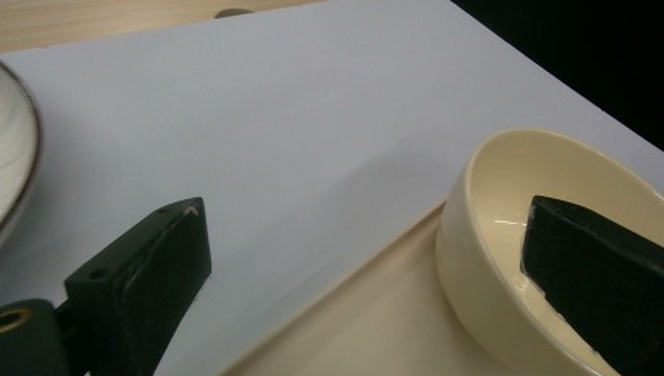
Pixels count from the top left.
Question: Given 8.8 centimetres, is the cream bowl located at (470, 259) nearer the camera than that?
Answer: no

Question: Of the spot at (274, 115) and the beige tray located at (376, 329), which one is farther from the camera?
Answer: the spot at (274, 115)

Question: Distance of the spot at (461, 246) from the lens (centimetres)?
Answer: 13.8 centimetres

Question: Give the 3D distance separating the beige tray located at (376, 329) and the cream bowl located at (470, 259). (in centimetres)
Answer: 5.5 centimetres

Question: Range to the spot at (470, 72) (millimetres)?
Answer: 302 millimetres

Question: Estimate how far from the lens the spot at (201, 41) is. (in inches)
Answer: 9.3 inches

